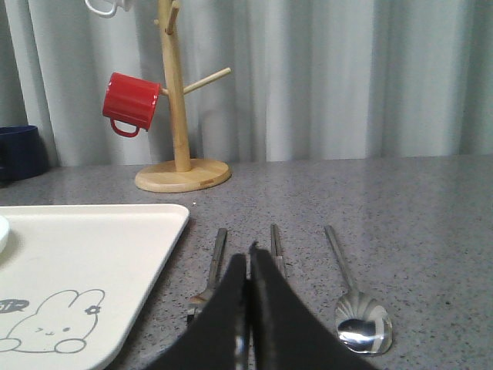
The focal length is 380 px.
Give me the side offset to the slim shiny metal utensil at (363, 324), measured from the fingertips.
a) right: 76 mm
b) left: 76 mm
a
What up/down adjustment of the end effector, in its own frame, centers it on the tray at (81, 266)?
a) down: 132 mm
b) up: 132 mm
a
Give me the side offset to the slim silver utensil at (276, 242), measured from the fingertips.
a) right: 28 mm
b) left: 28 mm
a
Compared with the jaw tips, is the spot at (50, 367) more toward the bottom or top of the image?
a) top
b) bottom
b
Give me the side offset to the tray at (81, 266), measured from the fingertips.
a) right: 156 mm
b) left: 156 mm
b
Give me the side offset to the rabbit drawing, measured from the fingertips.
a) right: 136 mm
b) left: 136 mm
b
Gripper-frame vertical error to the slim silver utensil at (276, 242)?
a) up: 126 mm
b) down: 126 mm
b
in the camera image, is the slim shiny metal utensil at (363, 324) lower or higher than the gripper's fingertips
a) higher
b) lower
b
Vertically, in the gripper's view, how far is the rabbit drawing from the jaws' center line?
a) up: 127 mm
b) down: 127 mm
b
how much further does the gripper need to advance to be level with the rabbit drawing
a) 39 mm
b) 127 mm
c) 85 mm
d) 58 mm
b
